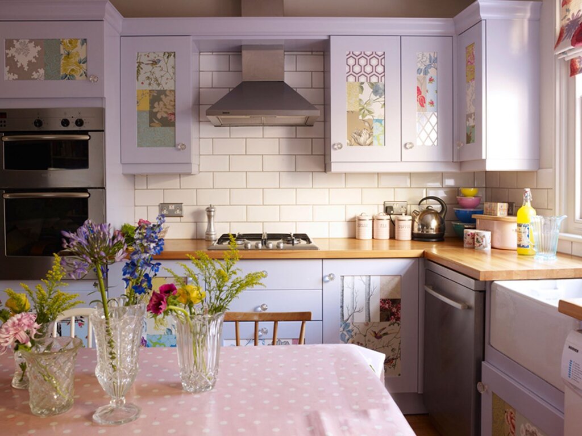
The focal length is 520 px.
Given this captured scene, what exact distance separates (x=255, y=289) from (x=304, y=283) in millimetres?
273

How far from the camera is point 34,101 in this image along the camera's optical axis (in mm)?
2844

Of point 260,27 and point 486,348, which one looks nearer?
point 486,348

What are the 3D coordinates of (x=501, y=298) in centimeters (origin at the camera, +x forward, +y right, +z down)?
(208, 84, 32)

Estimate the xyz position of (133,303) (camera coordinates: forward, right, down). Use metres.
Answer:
(1.17, -0.36, 0.19)

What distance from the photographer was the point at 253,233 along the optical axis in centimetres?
344

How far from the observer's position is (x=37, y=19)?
9.27ft

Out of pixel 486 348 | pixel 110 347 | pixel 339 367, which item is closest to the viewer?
pixel 110 347

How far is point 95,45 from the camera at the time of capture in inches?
112

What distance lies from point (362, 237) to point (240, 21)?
1.53m

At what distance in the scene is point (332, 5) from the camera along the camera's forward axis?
138 inches

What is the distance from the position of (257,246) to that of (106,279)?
85 cm

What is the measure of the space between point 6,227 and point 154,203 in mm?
899

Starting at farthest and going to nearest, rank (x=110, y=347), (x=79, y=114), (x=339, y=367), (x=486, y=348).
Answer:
(x=79, y=114), (x=486, y=348), (x=339, y=367), (x=110, y=347)

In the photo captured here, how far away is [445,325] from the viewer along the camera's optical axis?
2508mm

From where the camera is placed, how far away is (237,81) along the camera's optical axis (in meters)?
3.38

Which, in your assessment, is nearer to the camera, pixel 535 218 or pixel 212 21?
pixel 535 218

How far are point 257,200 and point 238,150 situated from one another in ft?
1.15

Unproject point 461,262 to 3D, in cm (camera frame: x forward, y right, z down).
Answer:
(235, 77, 20)

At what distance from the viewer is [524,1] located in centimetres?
286

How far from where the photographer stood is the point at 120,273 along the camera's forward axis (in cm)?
288

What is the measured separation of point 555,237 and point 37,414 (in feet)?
7.36

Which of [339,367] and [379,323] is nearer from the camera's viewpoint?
[339,367]
